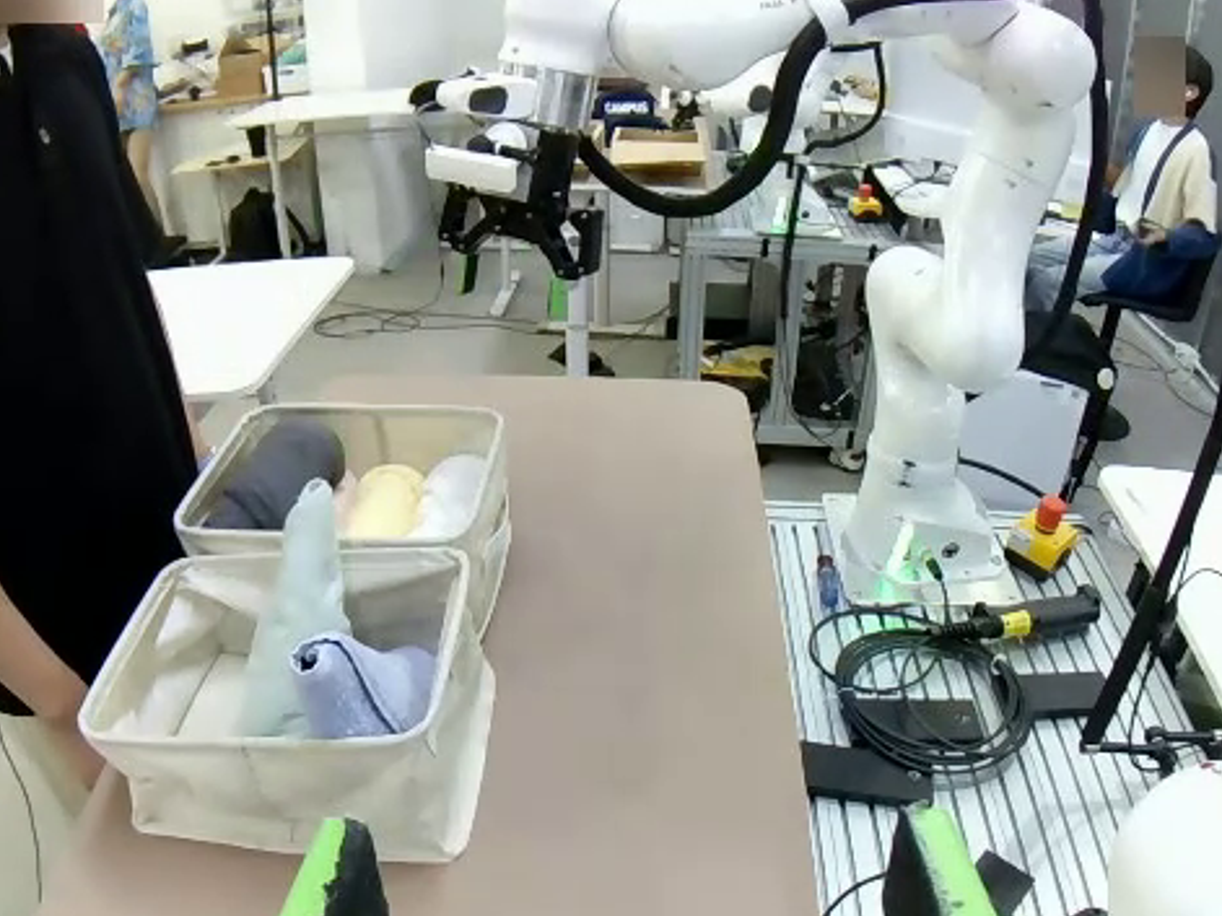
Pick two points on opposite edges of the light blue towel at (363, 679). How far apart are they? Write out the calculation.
Physical size ≈ 6.0 cm
Endpoints: (363, 644), (363, 735)
Size in pixels = 735 - 644 = 91 px
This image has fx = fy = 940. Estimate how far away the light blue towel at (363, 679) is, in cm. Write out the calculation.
Depth = focal length × physical size / size in pixels = 940 × 6.0 / 91 = 62.0 cm
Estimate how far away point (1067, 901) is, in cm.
79.4
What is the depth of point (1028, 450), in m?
2.37
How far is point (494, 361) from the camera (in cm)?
337.5
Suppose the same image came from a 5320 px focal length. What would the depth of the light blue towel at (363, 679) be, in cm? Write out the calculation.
Depth = focal length × physical size / size in pixels = 5320 × 6.0 / 91 = 350.8 cm
